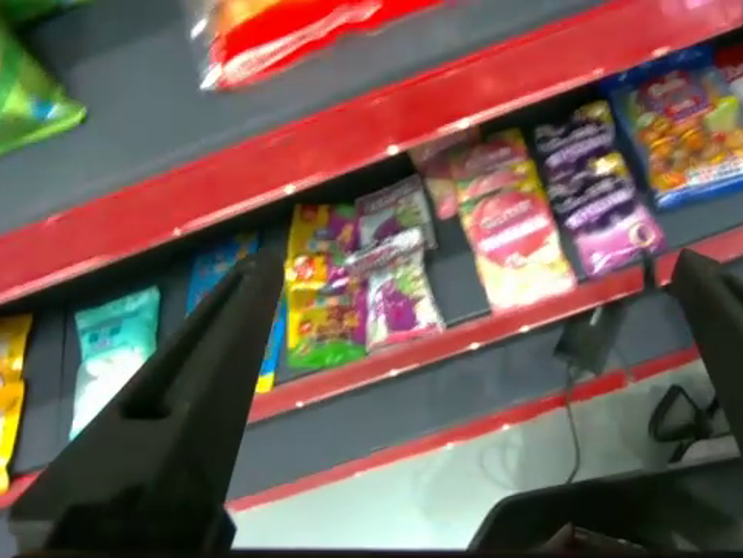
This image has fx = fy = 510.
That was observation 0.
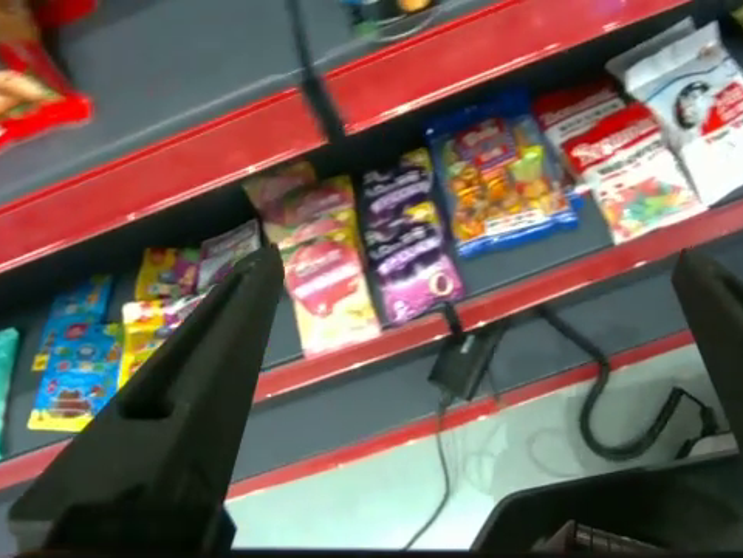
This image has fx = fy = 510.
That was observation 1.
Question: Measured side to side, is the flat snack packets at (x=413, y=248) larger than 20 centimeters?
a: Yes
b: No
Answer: b

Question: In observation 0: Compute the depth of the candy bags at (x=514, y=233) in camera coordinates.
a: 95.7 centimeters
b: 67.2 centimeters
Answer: b

